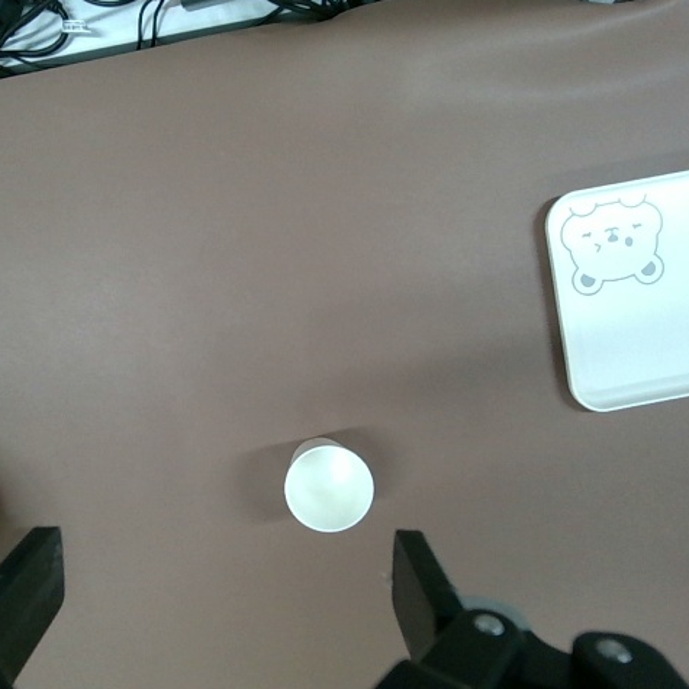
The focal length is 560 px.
**Question:** teleop here, will the cup fit between the pads at 5 centimetres open?
[A] No
[B] Yes
**Answer:** [A] No

**Question:** Report the point-to-point distance between the cup at (331, 482) and the tray at (633, 245).
[A] 38.5 centimetres
[B] 83.1 centimetres
**Answer:** [A] 38.5 centimetres

